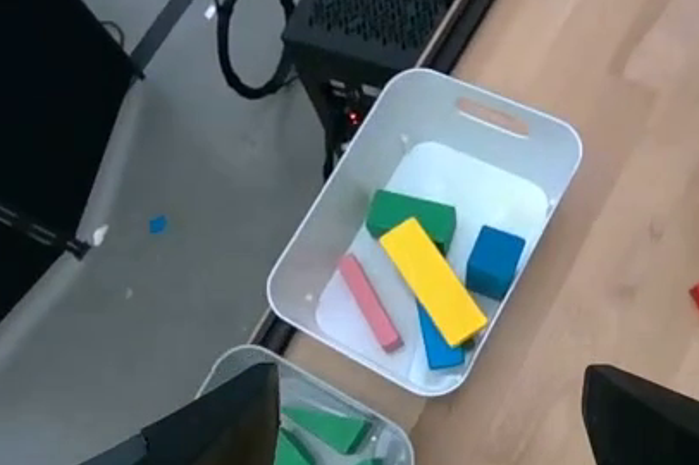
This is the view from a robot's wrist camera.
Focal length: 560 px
| side offset the pink bar at 371,303 | left 19 mm |
| range to the yellow bar at 433,281 from gripper tips | 260 mm |
| fingertips to the pink bar at 371,303 along approach axis | 272 mm |
